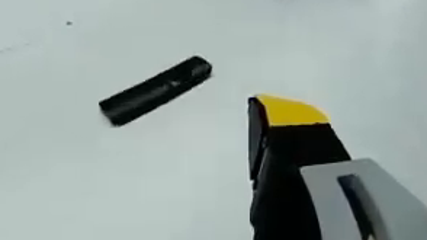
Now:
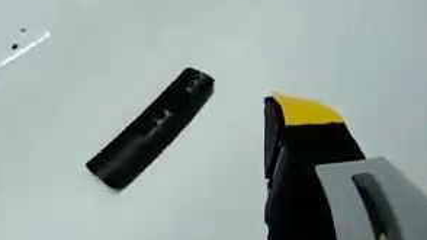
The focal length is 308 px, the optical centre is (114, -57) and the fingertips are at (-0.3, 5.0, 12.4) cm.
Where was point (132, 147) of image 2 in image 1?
[138, 101]
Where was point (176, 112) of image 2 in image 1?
[177, 83]
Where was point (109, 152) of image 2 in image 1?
[119, 99]
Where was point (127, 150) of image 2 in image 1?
[133, 102]
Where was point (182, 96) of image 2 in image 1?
[186, 74]
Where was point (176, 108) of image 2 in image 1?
[178, 80]
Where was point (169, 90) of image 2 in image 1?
[176, 68]
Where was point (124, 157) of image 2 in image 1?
[129, 107]
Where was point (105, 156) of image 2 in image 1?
[115, 101]
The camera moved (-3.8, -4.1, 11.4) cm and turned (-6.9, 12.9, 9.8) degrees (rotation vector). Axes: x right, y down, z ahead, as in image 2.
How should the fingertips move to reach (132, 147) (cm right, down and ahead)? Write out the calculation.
Match in image 1: (138, 101)
Lens distortion: too large to triangulate
Depth by eye ≈ 23.0 cm
Right of the camera ≈ 1.6 cm
Down from the camera ≈ 18.1 cm
From the fingertips = (right, down, depth) - fingertips = (1.6, 18.1, 23.0) - (-0.3, 5.0, 12.4) = (1.9, 13.1, 10.6) cm
Between the fingers? no
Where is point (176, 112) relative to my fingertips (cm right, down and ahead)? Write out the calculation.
Match in image 1: (177, 83)
Lens distortion: too large to triangulate
Depth by eye ≈ 25.6 cm
Right of the camera ≈ 5.9 cm
Down from the camera ≈ 16.0 cm
From the fingertips = (right, down, depth) - fingertips = (5.9, 16.0, 25.6) - (-0.3, 5.0, 12.4) = (6.2, 11.0, 13.2) cm
Between the fingers? no
